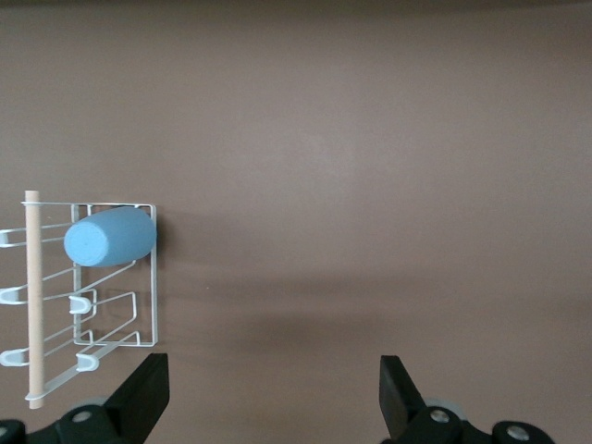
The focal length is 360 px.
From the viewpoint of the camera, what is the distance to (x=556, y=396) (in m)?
0.54

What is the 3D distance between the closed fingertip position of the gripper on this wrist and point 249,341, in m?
0.42

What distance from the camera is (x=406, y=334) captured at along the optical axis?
0.55 metres

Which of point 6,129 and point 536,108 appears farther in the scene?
point 6,129

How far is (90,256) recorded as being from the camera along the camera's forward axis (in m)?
0.43

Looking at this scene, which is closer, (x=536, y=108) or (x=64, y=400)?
(x=536, y=108)

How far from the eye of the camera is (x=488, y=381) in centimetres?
54.7

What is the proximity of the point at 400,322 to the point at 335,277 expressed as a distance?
123 millimetres

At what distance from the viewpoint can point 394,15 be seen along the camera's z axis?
20.66 inches

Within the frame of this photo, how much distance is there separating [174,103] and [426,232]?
43.4cm

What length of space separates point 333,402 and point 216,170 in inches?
16.02

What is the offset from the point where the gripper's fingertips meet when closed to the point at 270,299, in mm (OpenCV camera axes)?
(-34, 52, 395)

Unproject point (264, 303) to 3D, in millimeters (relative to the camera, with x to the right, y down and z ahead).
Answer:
(-54, 121, 560)

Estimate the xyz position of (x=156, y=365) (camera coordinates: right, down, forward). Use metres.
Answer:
(-0.058, 0.057, 0.146)

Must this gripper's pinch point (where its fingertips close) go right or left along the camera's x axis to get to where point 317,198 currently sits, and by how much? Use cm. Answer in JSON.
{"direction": "right", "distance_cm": 3.9}

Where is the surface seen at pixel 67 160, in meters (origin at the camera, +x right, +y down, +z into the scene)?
(-0.369, -0.104, 0.566)

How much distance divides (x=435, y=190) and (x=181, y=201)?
388mm

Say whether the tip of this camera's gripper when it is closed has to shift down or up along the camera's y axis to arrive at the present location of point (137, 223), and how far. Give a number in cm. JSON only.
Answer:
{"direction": "up", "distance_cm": 6.6}

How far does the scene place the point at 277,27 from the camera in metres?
0.54

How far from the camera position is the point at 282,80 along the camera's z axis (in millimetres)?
539

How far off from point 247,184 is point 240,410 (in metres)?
0.36

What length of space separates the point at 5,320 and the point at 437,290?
700mm

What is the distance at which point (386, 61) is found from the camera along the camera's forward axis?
0.53 meters

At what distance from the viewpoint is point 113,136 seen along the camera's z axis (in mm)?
559
